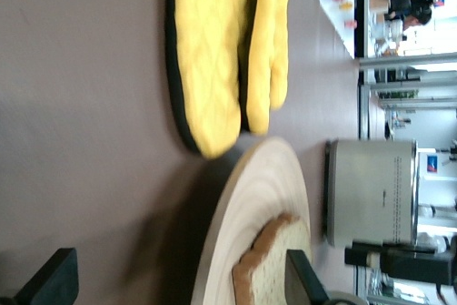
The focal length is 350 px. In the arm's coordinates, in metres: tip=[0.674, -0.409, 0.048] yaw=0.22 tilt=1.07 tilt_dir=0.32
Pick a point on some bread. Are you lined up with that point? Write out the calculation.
Bread: at (260, 271)
Going straight down, the gripper lands at: (96, 253)
Offset right in the picture ≈ 0.160 m
Offset up in the picture ≈ -0.059 m
Picture right, in the arm's axes = (cos(yaw), sin(yaw)) = (cos(0.22), sin(0.22)) = (0.976, 0.218)
Picture up, in the arm's axes = (-sin(yaw), cos(yaw)) = (-0.218, 0.976)
Move = offset right · picture right + offset up · picture up = 0.160 · (0.976, 0.218) + (-0.059) · (-0.218, 0.976) = (0.169, -0.023) m
New position = tip + move = (0.674, -0.409) + (0.169, -0.023) = (0.843, -0.432) m
Length of the move = √(0.169² + (-0.023)²) = 0.171 m
Lined up (within 0.02 m)? 0.171 ≥ 0.02, so no
